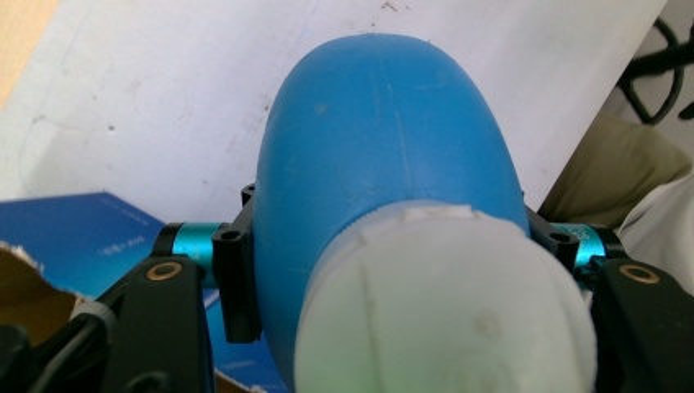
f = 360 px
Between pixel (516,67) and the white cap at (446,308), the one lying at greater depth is pixel (516,67).
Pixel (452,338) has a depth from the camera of 5.8 centimeters.
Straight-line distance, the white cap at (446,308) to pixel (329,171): 4.1 centimeters.
